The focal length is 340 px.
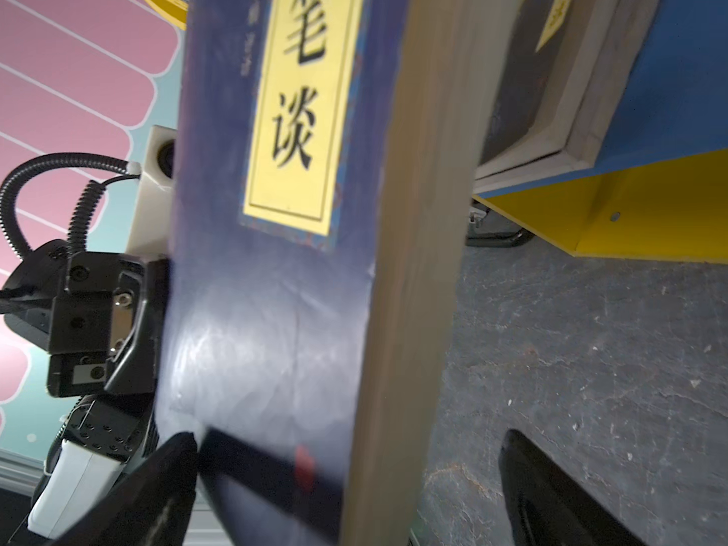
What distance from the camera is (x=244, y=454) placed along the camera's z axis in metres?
0.076

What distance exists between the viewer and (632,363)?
0.951ft

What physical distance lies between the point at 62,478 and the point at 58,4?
0.738m

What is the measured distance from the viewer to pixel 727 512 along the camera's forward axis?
0.212 m

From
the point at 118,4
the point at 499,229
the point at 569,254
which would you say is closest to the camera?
the point at 569,254

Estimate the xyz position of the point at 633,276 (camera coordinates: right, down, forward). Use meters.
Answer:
(0.244, 0.003, 0.317)

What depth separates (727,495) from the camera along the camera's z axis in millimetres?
215

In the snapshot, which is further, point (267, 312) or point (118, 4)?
point (118, 4)

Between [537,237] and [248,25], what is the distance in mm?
450

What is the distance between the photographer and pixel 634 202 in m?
0.330

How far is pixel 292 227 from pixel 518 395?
1.279 ft

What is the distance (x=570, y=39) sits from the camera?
20.9 centimetres

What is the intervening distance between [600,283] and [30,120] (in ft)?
2.954

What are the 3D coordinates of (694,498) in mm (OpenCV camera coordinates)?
(210, 134, 227)

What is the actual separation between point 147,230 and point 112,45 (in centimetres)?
65.2

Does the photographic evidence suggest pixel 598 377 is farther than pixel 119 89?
No

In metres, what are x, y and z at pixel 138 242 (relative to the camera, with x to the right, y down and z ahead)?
(-0.128, -0.016, 0.185)

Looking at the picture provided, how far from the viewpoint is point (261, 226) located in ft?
0.234

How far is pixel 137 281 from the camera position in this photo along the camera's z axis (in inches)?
6.23

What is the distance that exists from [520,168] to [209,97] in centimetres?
22.0

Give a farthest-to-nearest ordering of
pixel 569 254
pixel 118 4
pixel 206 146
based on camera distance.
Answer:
pixel 118 4, pixel 569 254, pixel 206 146

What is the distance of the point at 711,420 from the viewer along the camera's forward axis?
23.3 centimetres

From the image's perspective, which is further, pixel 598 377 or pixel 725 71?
pixel 598 377
